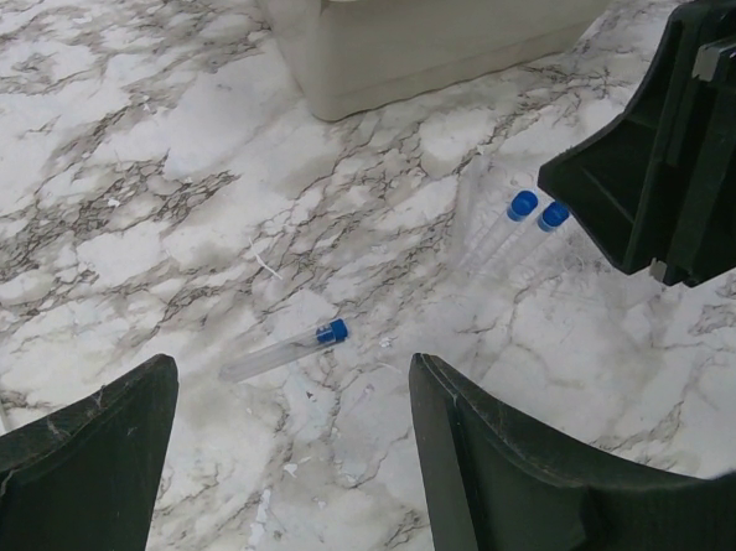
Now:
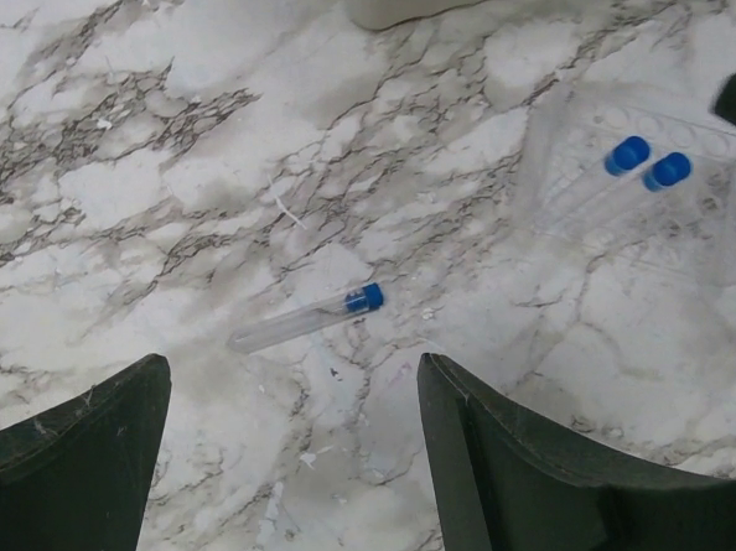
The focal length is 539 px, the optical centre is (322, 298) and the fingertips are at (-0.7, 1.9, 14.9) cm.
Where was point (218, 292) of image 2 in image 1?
[210, 333]
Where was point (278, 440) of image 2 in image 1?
[264, 453]
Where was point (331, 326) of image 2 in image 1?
[305, 356]
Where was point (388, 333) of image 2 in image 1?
[353, 360]
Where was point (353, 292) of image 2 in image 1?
[322, 327]
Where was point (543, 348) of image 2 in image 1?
[483, 366]
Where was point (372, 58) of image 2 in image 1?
[329, 143]
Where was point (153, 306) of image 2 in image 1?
[156, 347]
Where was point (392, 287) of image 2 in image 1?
[354, 323]
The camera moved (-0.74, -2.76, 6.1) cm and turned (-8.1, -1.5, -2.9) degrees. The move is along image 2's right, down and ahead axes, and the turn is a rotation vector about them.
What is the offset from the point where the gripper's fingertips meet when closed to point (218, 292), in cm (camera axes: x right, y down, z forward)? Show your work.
Same point in image 1: (210, 333)
Lens distortion: small
With the camera's turn undone = (210, 333) rotated by (8.1, 1.5, 2.9) degrees = (225, 251)
Disparity in y = 251 - 292 = -41 px
Pixels from centre = 251 - 298 = -47 px
Depth = (focal length * move down - pixels from centre * move ahead) / disparity = (539 * (-2.76) - (-47) * 6.1) / (-41) = (-1487.64 - (-286.7)) / (-41) = -1200.94 / (-41) = 29.3 cm
Right of the camera = (x - centre x) * depth / focal length = (218 - 322) * 29.3 / 539 = -5.7 cm
Down from the camera = (y - centre y) * depth / focal length = (292 - 298) * 29.3 / 539 = -0.3 cm
From the fingertips = (right, down, depth) - fingertips = (-5.7, -0.3, 29.3) - (-0.7, 1.9, 14.9) = (-5.0, -2.2, 14.4) cm
Between the fingers? no
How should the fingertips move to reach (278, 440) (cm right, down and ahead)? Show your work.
Same point in image 1: (264, 453)
Lens distortion: small
With the camera's turn undone = (264, 453) rotated by (8.1, 1.5, 2.9) degrees = (274, 370)
Disparity in y = 370 - 440 = -70 px
Pixels from centre = 370 - 298 = 72 px
Depth = (focal length * move down - pixels from centre * move ahead) / disparity = (539 * (-2.76) - 72 * 6.1) / (-70) = (-1487.64 - 439.2) / (-70) = -1926.84 / (-70) = 27.5 cm
Right of the camera = (x - centre x) * depth / focal length = (278 - 322) * 27.5 / 539 = -2.2 cm
Down from the camera = (y - centre y) * depth / focal length = (440 - 298) * 27.5 / 539 = 7.2 cm
From the fingertips = (right, down, depth) - fingertips = (-2.2, 7.2, 27.5) - (-0.7, 1.9, 14.9) = (-1.5, 5.3, 12.6) cm
Between the fingers? no
